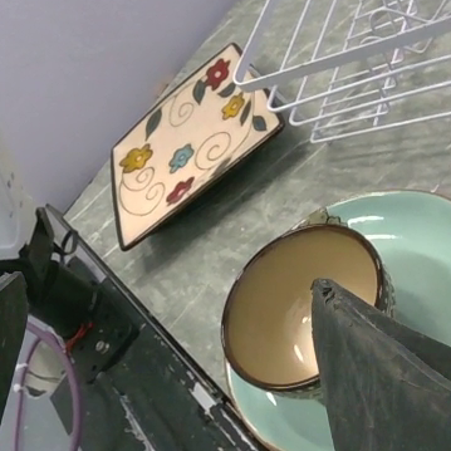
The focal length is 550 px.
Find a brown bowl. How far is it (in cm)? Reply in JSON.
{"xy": [322, 253], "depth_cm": 36.0}
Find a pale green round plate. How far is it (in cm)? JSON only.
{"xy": [436, 244], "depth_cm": 35.6}
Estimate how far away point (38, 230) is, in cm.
52.7
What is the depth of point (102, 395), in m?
0.51
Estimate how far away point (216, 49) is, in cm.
78.7
